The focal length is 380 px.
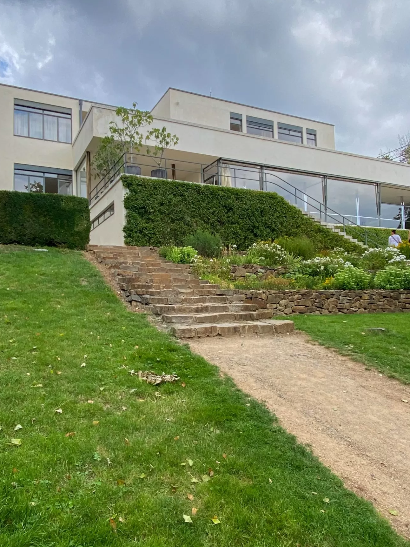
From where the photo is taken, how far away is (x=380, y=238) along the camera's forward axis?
67.5 ft

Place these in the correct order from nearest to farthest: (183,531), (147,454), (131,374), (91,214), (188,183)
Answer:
(183,531), (147,454), (131,374), (188,183), (91,214)

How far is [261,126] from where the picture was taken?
81.7ft

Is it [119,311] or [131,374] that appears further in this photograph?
[119,311]

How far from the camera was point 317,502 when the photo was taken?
2.57 meters

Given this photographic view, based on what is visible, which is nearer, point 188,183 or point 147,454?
point 147,454

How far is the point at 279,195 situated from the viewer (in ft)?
57.7

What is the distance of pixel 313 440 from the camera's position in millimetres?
3483

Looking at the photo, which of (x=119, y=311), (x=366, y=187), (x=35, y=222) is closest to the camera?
(x=119, y=311)

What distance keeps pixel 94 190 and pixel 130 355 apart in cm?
1527

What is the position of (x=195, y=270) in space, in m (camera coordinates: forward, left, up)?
(10.53, 0.28, 0.09)

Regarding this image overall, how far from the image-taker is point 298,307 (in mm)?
9520

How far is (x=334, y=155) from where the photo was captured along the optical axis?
2108cm

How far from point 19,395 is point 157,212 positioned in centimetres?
1102

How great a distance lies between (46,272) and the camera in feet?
28.5

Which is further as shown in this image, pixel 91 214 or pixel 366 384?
pixel 91 214

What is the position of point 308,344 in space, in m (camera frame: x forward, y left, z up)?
(6.77, -1.81, -1.25)

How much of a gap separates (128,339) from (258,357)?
1970 mm

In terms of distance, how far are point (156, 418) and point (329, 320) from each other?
20.3 ft

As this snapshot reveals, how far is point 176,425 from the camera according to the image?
11.1ft

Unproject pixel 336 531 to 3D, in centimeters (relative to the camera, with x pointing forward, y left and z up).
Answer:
(232, -79, -155)

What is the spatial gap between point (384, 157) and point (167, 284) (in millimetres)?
35554

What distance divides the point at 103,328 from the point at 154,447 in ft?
10.4
